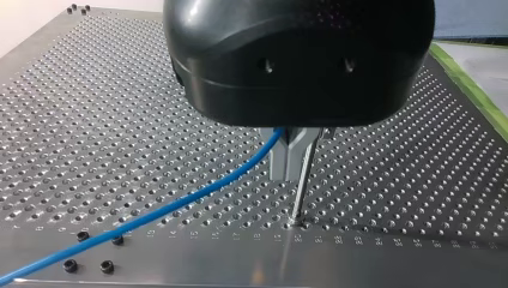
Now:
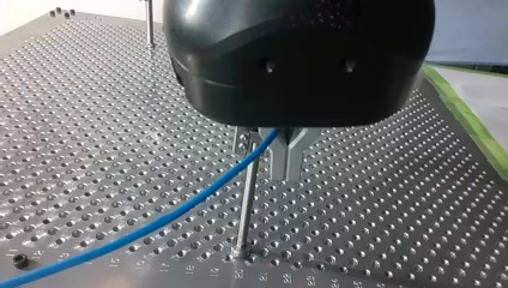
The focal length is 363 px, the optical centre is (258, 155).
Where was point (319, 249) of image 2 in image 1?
[360, 214]
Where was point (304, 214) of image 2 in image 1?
[342, 186]
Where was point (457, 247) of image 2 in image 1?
[476, 206]
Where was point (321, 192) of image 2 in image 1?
[354, 166]
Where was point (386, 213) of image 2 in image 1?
[412, 180]
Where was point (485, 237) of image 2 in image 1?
[499, 196]
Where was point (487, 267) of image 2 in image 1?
[502, 221]
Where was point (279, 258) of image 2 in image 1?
[328, 224]
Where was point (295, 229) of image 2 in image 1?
[337, 199]
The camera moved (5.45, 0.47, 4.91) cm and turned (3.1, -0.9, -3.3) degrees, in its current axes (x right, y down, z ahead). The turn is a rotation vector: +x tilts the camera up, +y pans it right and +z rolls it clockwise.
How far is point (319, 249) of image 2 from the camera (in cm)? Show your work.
Same point in image 1: (360, 214)
Lens distortion: small
With the camera's turn undone = (360, 214) rotated by (-3.1, 0.9, 3.3) degrees = (363, 241)
Parallax in x = 363 - 319 = 44 px
Pixels from centre = 363 - 258 = 105 px
Depth = (focal length * move right - pixels from centre * move ahead) / parallax = (363 * 5.45 - 105 * 4.91) / 44 = (1978.35 - 515.55) / 44 = 1462.8 / 44 = 33.2 cm
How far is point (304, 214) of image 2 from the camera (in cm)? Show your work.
Same point in image 1: (342, 186)
Lens distortion: small
With the camera's turn undone = (342, 186) rotated by (-3.1, 0.9, 3.3) degrees = (346, 211)
Parallax in x = 346 - 304 = 42 px
Pixels from centre = 346 - 258 = 88 px
Depth = (focal length * move right - pixels from centre * move ahead) / parallax = (363 * 5.45 - 88 * 4.91) / 42 = (1978.35 - 432.08) / 42 = 1546.27 / 42 = 36.8 cm
